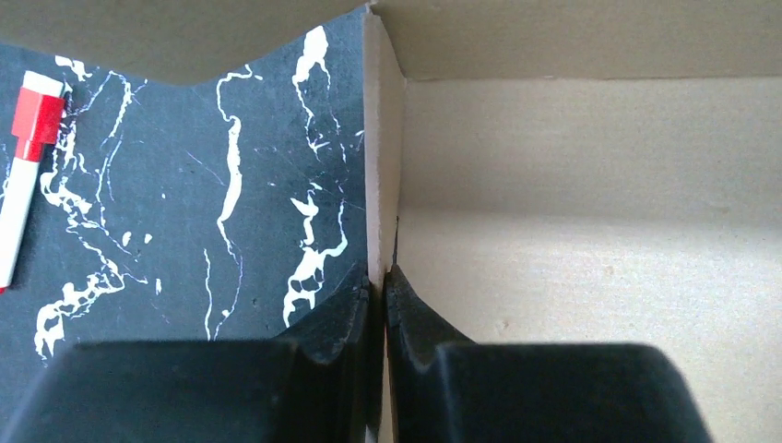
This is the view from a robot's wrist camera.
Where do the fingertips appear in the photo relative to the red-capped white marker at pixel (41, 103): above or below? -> Below
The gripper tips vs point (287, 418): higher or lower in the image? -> Higher
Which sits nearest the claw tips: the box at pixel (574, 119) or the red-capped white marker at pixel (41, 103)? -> The box
